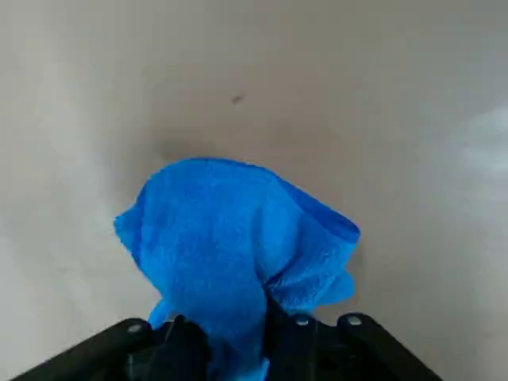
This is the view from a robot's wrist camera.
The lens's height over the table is 17.0 cm.
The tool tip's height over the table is 3.4 cm.
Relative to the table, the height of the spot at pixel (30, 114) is 0.0 cm.
